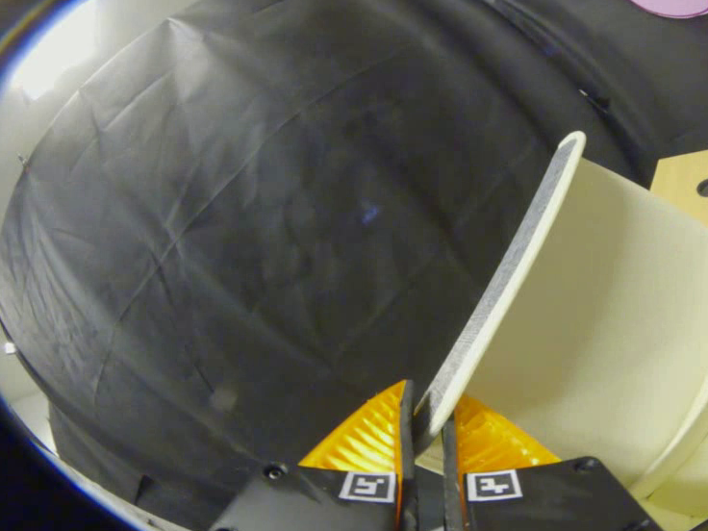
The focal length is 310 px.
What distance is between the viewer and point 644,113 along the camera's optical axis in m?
0.46

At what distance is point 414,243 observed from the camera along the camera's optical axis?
558 millimetres

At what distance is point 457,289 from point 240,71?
699mm

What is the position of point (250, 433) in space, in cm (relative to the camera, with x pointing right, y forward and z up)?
(-23.2, 52.9, -37.7)

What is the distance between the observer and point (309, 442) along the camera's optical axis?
1.759 ft

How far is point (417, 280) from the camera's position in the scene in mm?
558

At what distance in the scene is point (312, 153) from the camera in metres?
0.54

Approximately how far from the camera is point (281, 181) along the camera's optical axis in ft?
1.77

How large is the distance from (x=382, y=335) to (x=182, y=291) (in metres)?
0.39

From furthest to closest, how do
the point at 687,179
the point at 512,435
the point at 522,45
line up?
the point at 522,45 > the point at 687,179 > the point at 512,435

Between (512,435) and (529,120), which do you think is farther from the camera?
(529,120)

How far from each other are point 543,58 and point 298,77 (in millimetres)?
615

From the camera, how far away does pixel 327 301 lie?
1.794 feet

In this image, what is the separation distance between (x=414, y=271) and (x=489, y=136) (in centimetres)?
36.6

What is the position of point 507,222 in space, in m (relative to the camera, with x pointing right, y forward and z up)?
(0.303, 0.573, 0.100)

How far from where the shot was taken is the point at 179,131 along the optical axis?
527 mm

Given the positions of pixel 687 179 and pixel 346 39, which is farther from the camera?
pixel 346 39

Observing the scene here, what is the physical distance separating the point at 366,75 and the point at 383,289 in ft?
1.63

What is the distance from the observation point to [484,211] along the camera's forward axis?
56.9cm

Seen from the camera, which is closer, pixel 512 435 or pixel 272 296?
pixel 512 435

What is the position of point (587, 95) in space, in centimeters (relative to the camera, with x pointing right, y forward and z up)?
(57.7, 54.5, 53.2)

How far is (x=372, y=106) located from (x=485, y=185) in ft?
0.95

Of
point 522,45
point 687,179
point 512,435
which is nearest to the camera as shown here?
point 512,435
